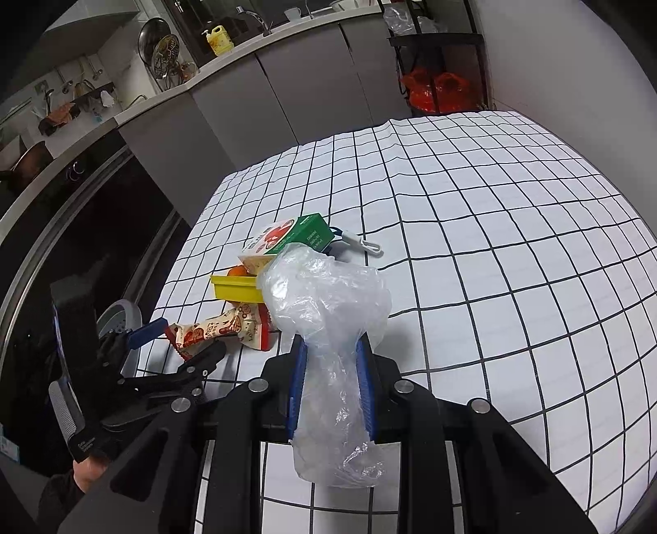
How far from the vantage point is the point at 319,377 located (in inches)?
4.67

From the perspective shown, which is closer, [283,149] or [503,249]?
[503,249]

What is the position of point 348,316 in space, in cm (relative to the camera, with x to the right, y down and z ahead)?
(0.9, 1.8, 12.6)

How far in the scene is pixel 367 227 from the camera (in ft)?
0.820

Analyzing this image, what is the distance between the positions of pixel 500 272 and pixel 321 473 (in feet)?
0.621

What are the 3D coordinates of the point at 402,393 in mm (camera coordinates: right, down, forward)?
(23, 36, 72)

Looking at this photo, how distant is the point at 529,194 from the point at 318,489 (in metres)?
0.340

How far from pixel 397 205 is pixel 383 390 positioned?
0.716ft

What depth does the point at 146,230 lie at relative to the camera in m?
0.596

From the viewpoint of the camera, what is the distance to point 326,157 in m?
0.393

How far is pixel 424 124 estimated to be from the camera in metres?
0.377

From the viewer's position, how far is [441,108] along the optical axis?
1.853ft

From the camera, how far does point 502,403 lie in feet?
0.387

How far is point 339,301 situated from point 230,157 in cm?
123.3

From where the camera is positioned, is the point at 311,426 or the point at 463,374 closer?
the point at 311,426

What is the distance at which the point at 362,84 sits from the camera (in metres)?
0.794

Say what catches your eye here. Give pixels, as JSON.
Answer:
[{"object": "crumpled clear bag", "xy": [324, 295]}]

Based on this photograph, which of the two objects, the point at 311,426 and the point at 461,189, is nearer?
the point at 311,426
